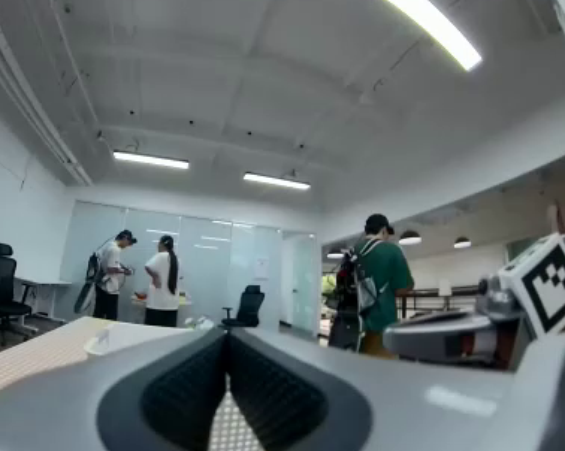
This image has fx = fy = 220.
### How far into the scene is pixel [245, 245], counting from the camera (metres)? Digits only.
4.33

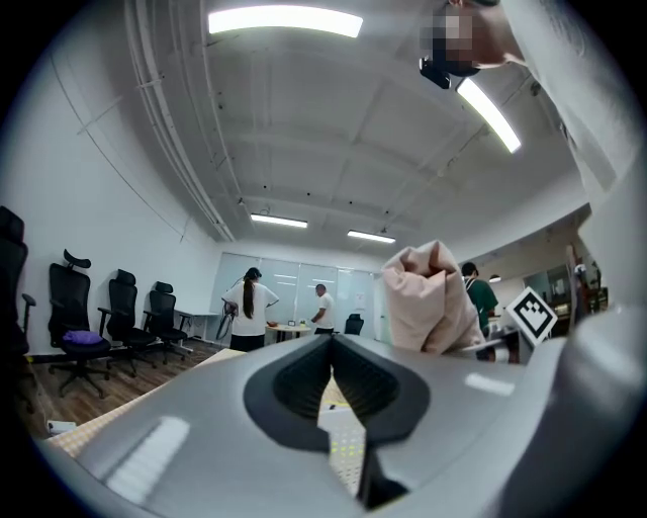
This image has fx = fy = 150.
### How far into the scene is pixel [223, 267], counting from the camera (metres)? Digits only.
3.38

